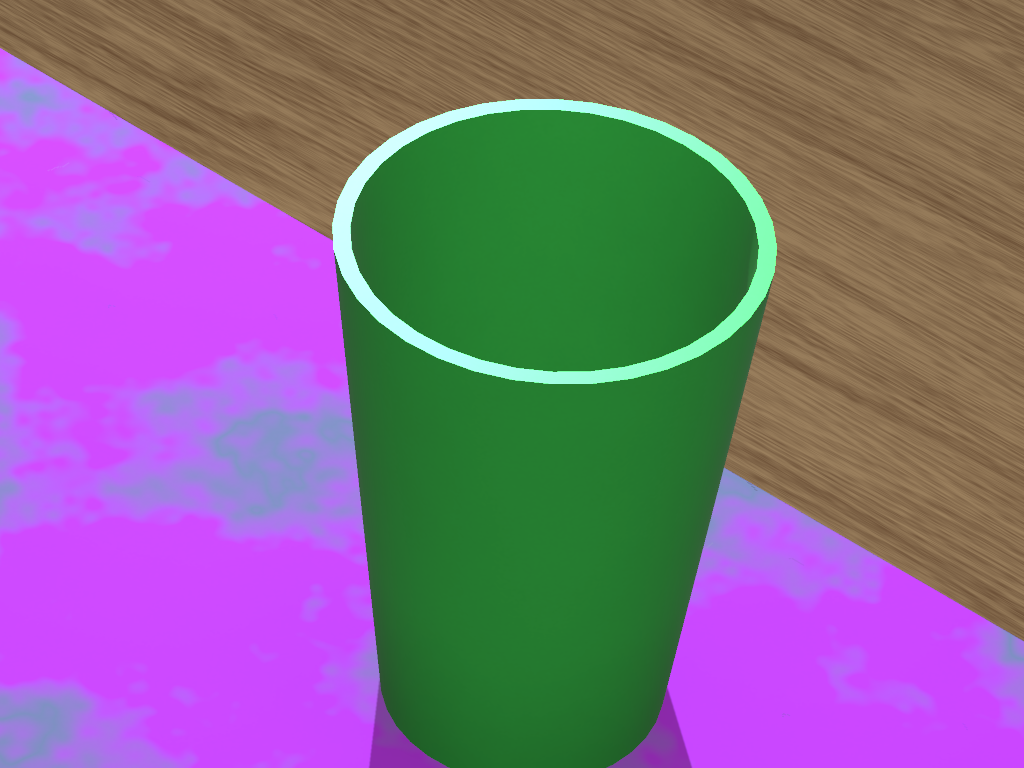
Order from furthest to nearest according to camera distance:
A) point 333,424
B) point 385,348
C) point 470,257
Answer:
1. point 333,424
2. point 470,257
3. point 385,348

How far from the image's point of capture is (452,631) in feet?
2.500

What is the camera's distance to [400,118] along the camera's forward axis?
2.185m

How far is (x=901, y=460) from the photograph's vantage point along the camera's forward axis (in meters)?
2.016

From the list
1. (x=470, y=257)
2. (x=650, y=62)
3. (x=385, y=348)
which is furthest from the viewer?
(x=650, y=62)

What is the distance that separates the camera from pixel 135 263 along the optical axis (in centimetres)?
89.0

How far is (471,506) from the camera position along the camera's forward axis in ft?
2.414

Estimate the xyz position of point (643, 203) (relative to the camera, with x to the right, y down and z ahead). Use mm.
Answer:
(23, -31, 769)

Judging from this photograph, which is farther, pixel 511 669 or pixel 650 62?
pixel 650 62

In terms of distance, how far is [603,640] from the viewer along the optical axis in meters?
0.762

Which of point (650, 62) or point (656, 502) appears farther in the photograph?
point (650, 62)

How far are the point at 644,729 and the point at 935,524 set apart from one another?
3.943 feet

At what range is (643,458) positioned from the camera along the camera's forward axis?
2.391 ft

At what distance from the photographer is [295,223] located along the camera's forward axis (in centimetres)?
90.2

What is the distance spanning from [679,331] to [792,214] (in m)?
1.375

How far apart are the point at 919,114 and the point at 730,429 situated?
147.5 cm

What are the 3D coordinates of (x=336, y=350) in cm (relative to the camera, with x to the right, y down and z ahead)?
(-3.5, -0.7, 87.3)

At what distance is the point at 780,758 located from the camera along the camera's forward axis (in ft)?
2.613

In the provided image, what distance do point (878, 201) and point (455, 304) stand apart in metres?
1.389

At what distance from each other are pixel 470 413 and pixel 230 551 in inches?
4.81

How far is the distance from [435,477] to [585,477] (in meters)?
0.026

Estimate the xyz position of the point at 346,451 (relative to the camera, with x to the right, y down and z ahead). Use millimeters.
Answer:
(-32, 13, 851)

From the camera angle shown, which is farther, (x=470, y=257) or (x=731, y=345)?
(x=470, y=257)
